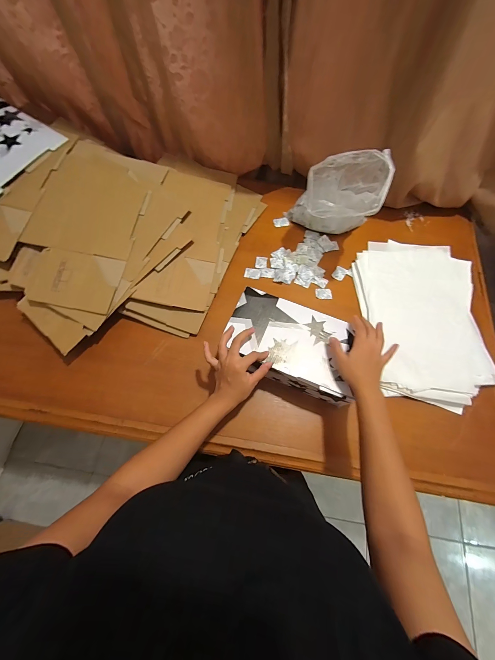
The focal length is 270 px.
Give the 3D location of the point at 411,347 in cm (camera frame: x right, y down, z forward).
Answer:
(38.3, 4.2, 62.8)

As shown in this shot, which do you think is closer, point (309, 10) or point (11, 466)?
point (309, 10)

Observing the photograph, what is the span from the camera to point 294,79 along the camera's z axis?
567 millimetres

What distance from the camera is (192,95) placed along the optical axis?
64.0 cm

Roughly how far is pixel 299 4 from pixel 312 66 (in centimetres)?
10.0

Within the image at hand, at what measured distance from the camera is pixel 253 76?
1.896 ft

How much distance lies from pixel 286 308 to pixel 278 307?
0.02 m

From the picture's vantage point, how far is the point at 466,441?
0.56 m

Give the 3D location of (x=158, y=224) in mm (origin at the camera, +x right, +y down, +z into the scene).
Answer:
(-221, -261, 666)

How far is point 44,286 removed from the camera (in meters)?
0.60

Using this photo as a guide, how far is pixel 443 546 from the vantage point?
1133 mm

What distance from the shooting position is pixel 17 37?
0.62m

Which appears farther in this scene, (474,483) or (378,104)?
(378,104)

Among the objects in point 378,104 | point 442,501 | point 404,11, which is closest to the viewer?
point 404,11

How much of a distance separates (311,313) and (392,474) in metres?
0.31

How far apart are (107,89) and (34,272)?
519 millimetres

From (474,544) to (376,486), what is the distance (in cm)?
131.5

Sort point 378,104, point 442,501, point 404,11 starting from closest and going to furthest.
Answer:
point 404,11 < point 378,104 < point 442,501

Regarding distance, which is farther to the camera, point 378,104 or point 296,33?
point 378,104

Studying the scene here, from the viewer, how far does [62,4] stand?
1.818 feet

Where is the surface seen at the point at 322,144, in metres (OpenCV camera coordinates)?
(0.198, -0.489, 0.710)

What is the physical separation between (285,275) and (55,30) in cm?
77.4

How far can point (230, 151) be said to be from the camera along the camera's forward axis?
0.75m
